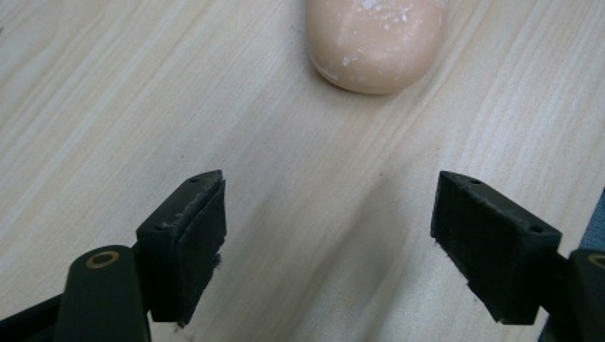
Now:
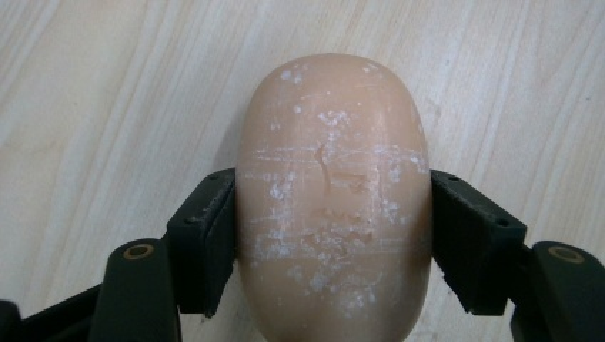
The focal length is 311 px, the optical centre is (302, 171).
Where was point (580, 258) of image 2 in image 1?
on the gripper
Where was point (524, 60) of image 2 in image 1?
out of view
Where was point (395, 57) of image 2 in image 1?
out of view
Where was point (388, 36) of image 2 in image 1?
out of view
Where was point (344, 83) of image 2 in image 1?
out of view
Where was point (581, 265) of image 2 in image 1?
on the gripper
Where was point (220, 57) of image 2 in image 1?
out of view
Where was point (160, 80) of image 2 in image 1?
out of view
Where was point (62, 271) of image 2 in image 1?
out of view
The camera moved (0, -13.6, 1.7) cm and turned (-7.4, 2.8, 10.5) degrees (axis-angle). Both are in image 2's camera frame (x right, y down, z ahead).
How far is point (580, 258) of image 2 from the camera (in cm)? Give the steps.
In image 1: it moves with the camera, so can't triangulate
Depth ≈ 6.3 cm
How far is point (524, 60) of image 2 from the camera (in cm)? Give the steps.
In image 1: out of view, so can't triangulate
Depth ≈ 12.7 cm
